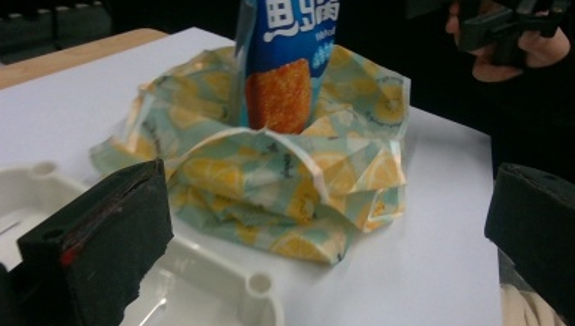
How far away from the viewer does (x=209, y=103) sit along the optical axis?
335 millimetres

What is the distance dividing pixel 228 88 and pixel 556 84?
1.131ft

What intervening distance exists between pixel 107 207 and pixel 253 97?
192mm

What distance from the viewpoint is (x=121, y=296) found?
2.77 inches

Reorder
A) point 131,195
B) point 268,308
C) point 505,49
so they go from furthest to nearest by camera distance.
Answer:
1. point 505,49
2. point 268,308
3. point 131,195

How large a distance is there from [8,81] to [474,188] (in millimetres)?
549

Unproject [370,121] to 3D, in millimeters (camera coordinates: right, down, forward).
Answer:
(91, -46, 355)

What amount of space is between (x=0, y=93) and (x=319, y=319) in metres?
0.379

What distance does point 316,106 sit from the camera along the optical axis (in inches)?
12.89

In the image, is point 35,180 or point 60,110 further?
point 60,110

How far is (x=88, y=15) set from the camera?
6.884 feet

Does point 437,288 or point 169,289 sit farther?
point 437,288

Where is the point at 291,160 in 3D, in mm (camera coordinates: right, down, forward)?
(2, -2, 199)

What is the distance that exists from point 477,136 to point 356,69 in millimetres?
212

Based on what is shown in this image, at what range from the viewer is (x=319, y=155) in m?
0.195

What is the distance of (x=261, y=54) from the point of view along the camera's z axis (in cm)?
22.8

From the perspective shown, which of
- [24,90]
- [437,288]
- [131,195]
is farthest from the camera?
[24,90]

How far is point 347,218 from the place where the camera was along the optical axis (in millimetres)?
227

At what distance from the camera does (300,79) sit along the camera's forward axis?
0.273m

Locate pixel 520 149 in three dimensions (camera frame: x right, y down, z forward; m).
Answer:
(0.337, -0.019, 0.454)

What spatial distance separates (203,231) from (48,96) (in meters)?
0.246

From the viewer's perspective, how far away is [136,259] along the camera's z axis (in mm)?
75

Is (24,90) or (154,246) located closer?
(154,246)
